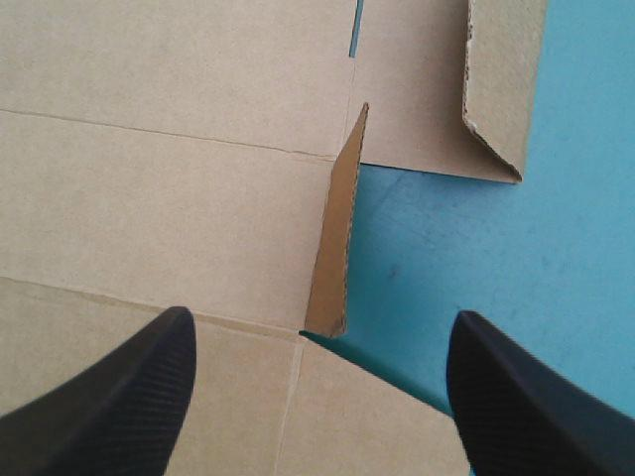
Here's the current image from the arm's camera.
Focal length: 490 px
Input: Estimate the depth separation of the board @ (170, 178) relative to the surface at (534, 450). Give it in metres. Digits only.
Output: 0.217
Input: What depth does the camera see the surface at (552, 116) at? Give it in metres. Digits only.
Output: 0.272
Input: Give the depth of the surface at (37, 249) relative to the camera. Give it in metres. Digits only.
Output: 0.303
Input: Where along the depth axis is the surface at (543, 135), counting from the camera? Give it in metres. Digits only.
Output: 0.272
